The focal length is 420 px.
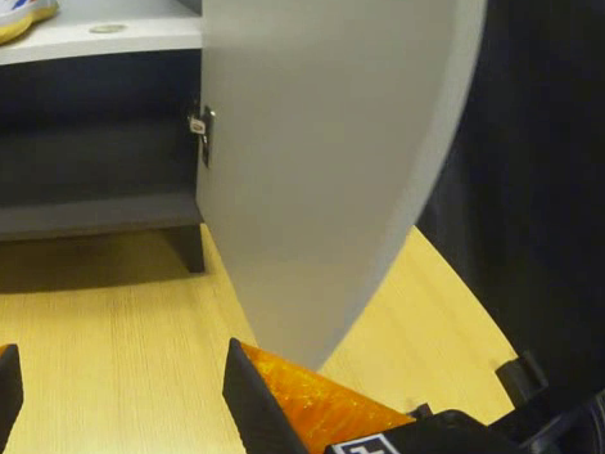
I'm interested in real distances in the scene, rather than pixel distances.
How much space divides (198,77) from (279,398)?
0.311 m

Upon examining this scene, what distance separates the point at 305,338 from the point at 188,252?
0.293 m

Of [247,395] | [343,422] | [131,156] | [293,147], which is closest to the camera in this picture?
[343,422]

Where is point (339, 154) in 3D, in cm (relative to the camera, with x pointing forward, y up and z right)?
(18.9, 3.6, 1.8)

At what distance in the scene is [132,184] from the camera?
40.7 cm

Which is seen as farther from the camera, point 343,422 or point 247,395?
point 247,395

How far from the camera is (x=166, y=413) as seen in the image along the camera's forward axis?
340mm

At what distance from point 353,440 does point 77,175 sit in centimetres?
42.6

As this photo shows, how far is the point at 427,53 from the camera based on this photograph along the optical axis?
0.125 metres

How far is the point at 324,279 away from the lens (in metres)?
0.220

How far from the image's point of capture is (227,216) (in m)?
0.340

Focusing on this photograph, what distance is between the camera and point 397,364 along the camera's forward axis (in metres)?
0.482

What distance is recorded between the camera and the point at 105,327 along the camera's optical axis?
15.34 inches

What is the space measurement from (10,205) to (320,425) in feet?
1.279

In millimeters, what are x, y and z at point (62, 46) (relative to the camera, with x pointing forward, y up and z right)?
(244, 158, -171)

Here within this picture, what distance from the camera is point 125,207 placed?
375 mm

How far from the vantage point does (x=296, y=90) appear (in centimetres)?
20.8

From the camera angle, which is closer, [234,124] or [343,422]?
[343,422]

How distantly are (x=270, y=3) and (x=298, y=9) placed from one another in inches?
1.22

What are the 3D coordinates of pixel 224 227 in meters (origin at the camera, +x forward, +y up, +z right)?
(0.352, 0.000, -0.068)

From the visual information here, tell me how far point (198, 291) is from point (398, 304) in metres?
0.281

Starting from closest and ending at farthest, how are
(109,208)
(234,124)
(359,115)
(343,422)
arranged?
1. (343,422)
2. (359,115)
3. (234,124)
4. (109,208)

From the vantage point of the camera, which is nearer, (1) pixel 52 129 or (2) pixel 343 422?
(2) pixel 343 422
